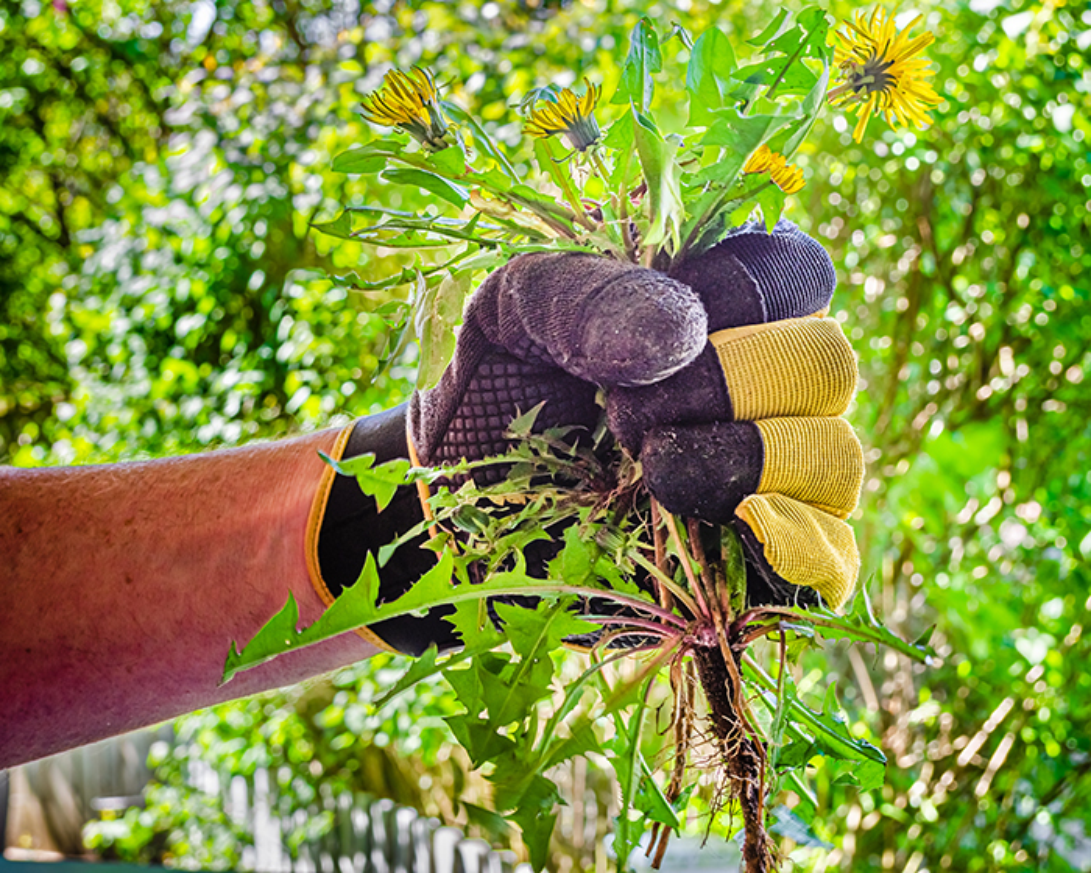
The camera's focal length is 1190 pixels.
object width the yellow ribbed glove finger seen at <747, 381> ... 2.5 cm.
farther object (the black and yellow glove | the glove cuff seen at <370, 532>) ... The glove cuff.
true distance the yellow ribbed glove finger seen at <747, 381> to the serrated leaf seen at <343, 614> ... 12.1 cm.
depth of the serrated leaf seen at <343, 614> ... 28.7 cm.
